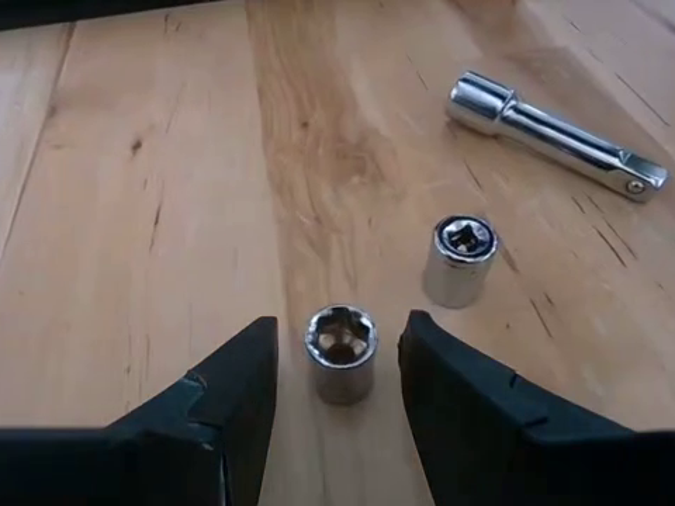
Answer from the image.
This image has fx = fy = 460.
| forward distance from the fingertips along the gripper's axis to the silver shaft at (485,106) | 6.5 cm |
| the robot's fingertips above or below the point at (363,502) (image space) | above |
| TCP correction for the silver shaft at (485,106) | 5.1 cm right and 5.1 cm up |
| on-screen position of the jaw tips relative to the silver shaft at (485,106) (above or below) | below |
